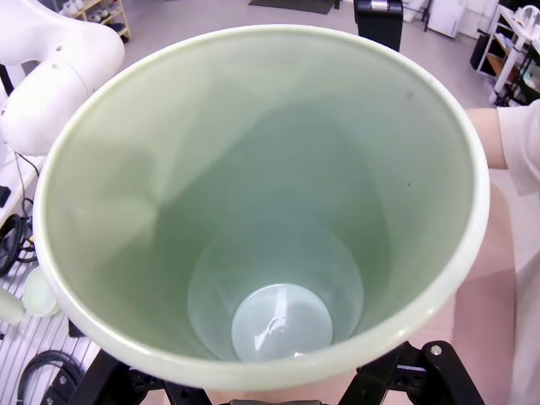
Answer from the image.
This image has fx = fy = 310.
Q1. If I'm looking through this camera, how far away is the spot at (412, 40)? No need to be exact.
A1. Around 249 centimeters.

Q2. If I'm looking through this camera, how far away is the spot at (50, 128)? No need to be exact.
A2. Around 36 centimeters.

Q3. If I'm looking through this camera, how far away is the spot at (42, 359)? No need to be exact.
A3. Around 46 centimeters.

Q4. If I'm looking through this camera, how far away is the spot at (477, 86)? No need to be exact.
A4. Around 213 centimeters.

